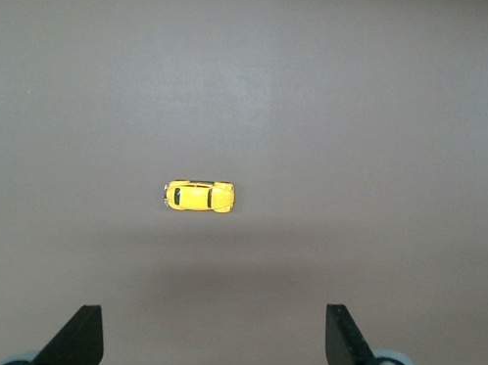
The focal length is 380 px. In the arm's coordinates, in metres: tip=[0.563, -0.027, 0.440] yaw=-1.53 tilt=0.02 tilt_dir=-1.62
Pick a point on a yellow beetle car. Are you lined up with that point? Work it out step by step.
Yellow beetle car: pixel (184, 195)
Spot straight below the gripper: (226, 184)
Gap right in the picture ≈ -0.064 m
Gap up in the picture ≈ -0.013 m
Picture right, in the arm's axes = (cos(yaw), sin(yaw)) = (cos(-1.53), sin(-1.53)) = (0.041, -0.999)
Picture up, in the arm's axes = (-sin(yaw), cos(yaw)) = (0.999, 0.041)
Move = gap right * picture right + gap up * picture up = -0.064 * (0.041, -0.999) + (-0.013) * (0.999, 0.041) = (-0.016, 0.063) m
Target = tip + move = (0.563, -0.027) + (-0.016, 0.063) = (0.547, 0.036) m
Distance to move = sqrt((-0.016)^2 + 0.063^2) = 0.065 m
Lined up (within 0.02 m)? 0.065 >= 0.02, so no
